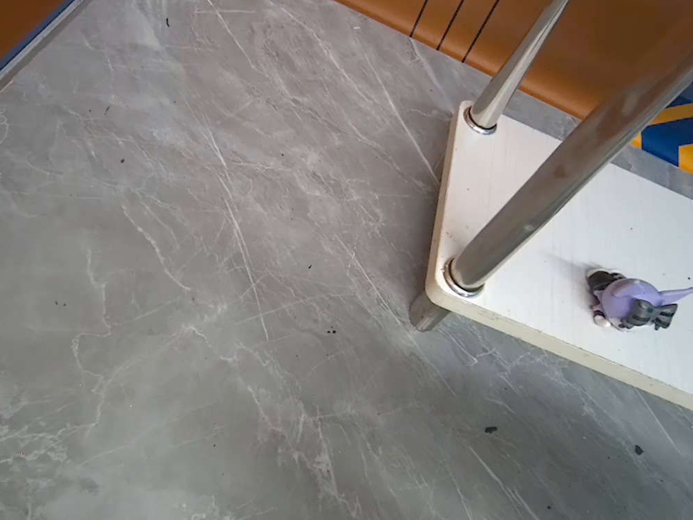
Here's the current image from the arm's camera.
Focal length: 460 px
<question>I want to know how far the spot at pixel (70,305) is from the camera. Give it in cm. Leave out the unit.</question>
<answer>29.8</answer>
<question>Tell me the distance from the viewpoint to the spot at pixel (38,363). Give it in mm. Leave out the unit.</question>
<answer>274</answer>
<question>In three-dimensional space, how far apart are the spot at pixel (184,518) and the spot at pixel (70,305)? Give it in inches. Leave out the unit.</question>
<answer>6.0</answer>
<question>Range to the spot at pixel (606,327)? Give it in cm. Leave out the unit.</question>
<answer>35.1</answer>
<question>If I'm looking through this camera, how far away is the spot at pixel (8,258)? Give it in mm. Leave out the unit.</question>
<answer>300</answer>
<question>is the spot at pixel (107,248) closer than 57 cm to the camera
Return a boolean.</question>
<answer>True</answer>
